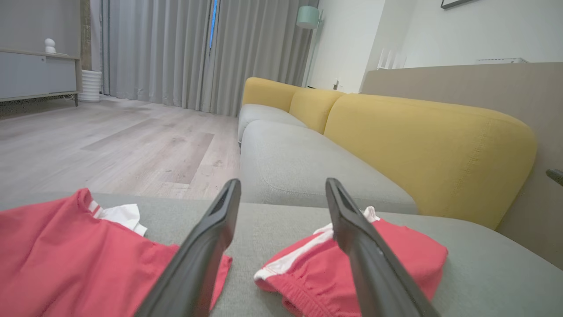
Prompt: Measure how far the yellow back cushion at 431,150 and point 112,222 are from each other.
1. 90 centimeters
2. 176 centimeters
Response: 1

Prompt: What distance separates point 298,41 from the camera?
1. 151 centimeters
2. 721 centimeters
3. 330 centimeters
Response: 3

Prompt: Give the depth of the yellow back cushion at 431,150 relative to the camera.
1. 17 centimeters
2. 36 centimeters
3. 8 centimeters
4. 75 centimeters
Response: 4

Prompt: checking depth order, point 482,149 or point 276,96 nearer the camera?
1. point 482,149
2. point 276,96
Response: 1

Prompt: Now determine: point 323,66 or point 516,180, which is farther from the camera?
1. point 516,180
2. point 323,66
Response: 2

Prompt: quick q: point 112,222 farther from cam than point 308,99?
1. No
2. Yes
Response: 1

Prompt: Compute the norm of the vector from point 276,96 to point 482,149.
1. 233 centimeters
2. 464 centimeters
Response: 1

